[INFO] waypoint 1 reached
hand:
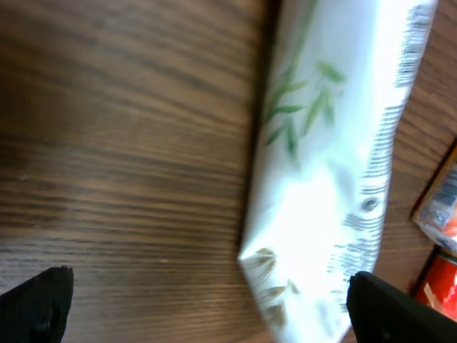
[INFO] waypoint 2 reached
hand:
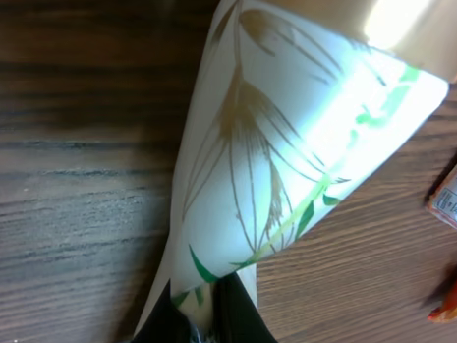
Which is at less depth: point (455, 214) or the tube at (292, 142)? The tube at (292, 142) is closer.
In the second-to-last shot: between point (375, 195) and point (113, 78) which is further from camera Point (375, 195) is farther.
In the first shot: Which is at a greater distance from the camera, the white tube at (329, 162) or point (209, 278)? Point (209, 278), it's more distant.
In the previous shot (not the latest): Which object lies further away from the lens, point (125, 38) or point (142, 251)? The farther one is point (142, 251).
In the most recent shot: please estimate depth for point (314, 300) Looks like 17.5 centimeters.
